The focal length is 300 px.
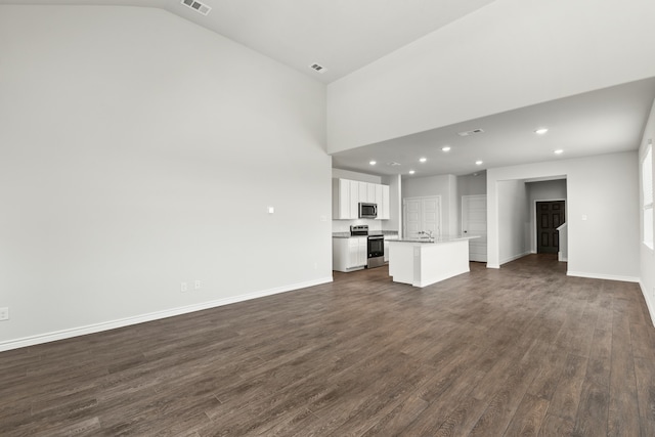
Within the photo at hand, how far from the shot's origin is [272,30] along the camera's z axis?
4.41 m

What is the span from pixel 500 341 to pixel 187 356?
317 cm

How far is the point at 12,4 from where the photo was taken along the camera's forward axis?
3.12 meters

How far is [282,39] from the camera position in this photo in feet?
15.2

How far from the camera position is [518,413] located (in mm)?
1952

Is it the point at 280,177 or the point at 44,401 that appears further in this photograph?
the point at 280,177

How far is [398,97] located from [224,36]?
2.91 m

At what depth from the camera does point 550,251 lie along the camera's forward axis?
10.7 meters

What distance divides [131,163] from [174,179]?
528 millimetres

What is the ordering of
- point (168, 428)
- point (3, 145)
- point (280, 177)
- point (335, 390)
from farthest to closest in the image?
1. point (280, 177)
2. point (3, 145)
3. point (335, 390)
4. point (168, 428)

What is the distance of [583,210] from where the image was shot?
646cm

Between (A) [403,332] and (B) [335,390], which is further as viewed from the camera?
(A) [403,332]

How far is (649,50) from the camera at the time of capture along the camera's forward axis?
9.35ft

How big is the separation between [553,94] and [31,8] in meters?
5.82

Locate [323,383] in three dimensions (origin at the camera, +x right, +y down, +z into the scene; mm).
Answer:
(-28, 1301, 2346)

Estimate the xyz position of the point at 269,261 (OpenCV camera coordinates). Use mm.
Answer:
(-1008, 749, 5176)

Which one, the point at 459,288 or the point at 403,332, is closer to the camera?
the point at 403,332

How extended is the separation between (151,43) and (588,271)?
29.7 ft

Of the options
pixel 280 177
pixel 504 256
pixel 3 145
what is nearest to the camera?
pixel 3 145

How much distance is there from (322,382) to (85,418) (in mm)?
1614

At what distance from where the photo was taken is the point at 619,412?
1.96 m

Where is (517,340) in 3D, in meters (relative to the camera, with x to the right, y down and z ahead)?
(2.01, 1.29, 3.14)

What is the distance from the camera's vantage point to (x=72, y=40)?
11.1ft
